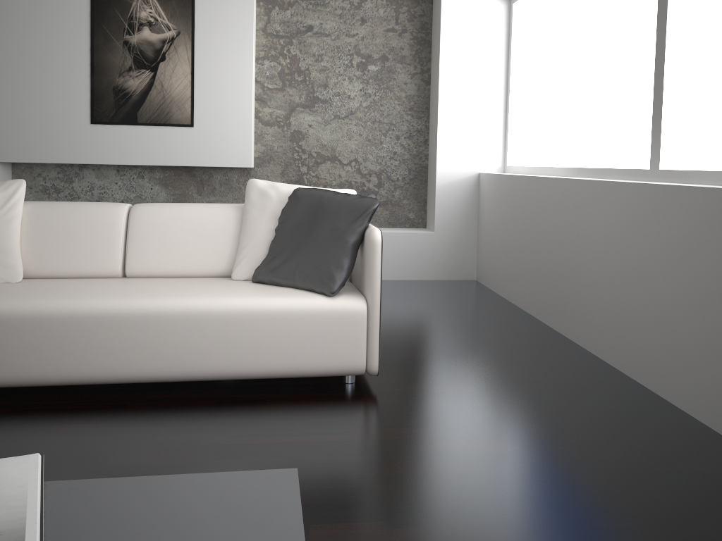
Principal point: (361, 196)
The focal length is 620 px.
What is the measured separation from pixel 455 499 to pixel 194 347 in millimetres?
1157

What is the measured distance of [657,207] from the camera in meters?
2.59

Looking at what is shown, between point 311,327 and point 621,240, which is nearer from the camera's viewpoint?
point 311,327

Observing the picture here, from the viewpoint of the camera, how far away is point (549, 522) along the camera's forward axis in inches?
64.0

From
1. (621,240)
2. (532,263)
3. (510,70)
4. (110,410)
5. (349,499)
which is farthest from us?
(510,70)

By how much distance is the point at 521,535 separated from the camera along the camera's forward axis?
1.57m

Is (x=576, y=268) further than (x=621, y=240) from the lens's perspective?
Yes

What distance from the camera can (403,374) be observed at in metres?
2.74

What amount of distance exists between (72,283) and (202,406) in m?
0.86

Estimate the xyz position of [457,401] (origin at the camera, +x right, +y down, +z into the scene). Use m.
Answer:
(0.38, 0.81, 2.44)

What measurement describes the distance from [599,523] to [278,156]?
3.85 meters

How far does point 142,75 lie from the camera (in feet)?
15.2

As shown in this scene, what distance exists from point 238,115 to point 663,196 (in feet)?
10.3

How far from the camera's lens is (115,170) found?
16.1 feet

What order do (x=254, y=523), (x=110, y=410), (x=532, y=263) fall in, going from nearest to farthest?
1. (x=254, y=523)
2. (x=110, y=410)
3. (x=532, y=263)

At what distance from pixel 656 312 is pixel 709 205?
0.55 meters

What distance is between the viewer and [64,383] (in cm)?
234

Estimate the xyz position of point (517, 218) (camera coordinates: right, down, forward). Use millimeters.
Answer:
(1047, 147, 4144)

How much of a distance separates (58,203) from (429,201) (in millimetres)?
2981

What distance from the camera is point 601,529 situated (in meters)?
1.60

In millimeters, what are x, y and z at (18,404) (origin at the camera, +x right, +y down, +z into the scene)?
(-1274, 777, 2310)

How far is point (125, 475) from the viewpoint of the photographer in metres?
1.82

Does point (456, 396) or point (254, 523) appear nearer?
point (254, 523)
